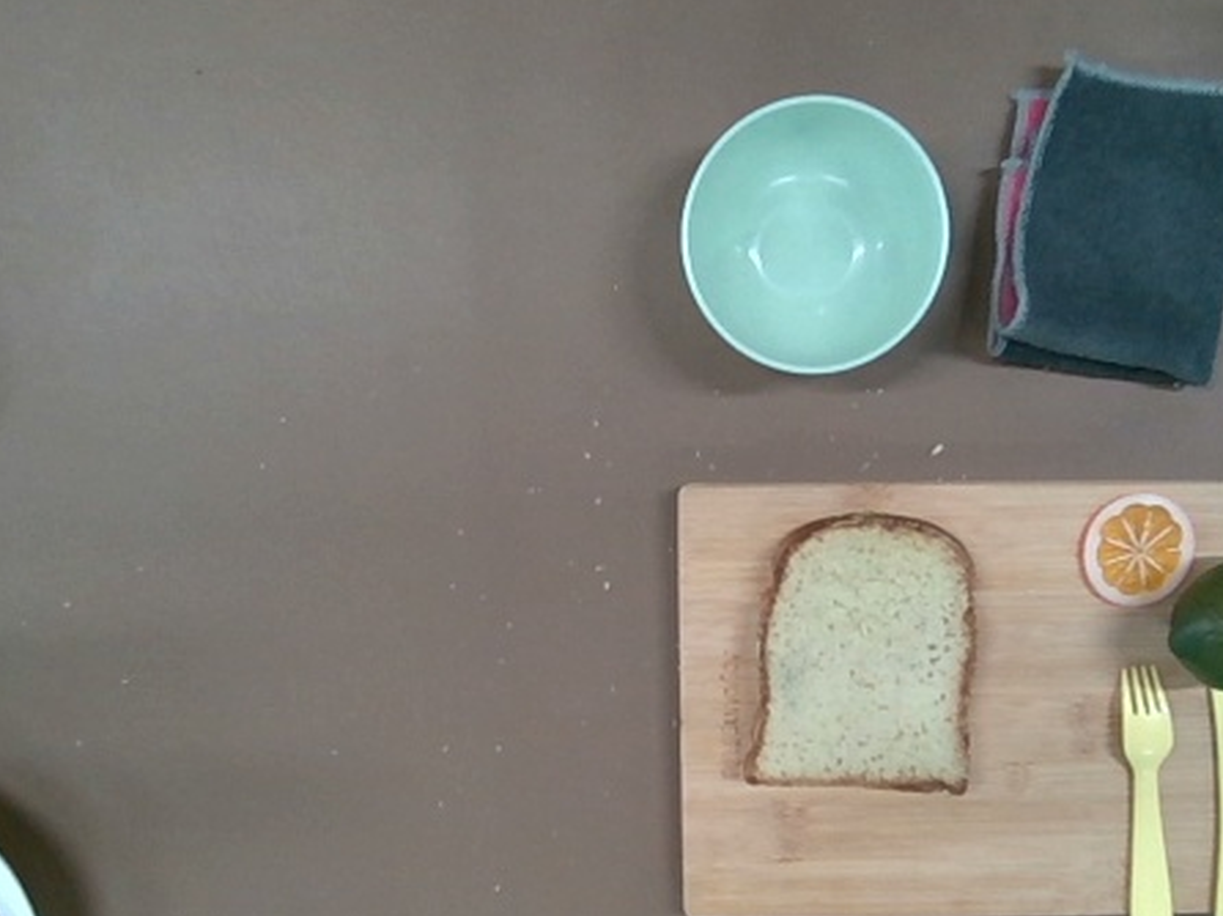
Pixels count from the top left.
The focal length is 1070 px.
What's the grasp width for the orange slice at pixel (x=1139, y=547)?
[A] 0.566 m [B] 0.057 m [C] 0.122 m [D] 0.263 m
B
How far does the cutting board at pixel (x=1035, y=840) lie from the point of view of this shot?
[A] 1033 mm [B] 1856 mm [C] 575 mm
C
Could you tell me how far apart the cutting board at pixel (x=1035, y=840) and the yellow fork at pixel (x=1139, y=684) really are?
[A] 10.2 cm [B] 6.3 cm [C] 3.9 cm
A
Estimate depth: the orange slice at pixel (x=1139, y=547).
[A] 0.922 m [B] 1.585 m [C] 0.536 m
C
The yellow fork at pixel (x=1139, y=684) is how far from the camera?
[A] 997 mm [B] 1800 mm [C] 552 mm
C
